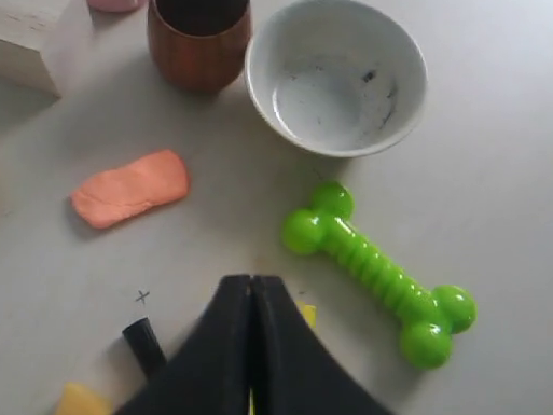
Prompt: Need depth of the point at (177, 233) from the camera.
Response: 14.3 inches

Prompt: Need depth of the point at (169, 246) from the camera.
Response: 14.2 inches

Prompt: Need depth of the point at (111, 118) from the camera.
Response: 15.1 inches

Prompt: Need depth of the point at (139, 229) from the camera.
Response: 14.2 inches

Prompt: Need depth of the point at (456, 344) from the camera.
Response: 14.6 inches

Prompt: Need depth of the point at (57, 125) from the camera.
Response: 14.8 inches

